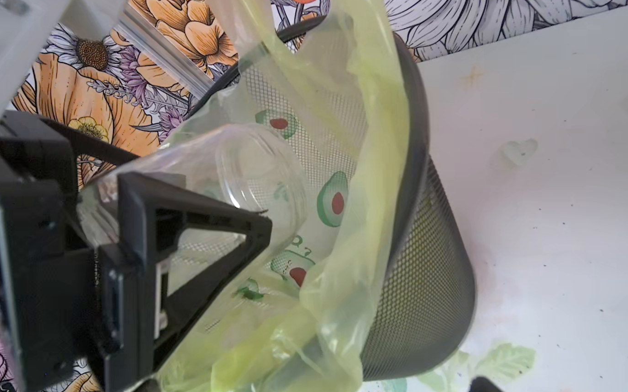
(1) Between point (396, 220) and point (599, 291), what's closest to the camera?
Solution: Between point (599, 291) and point (396, 220), the nearer to the camera turns out to be point (396, 220).
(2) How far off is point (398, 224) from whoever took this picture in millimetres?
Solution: In camera coordinates, point (398, 224) has a depth of 113 millimetres.
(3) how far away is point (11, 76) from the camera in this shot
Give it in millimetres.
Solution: Point (11, 76) lies at roughly 102 millimetres from the camera.
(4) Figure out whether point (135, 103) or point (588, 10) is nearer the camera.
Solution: Between point (588, 10) and point (135, 103), the one closer to the camera is point (588, 10).
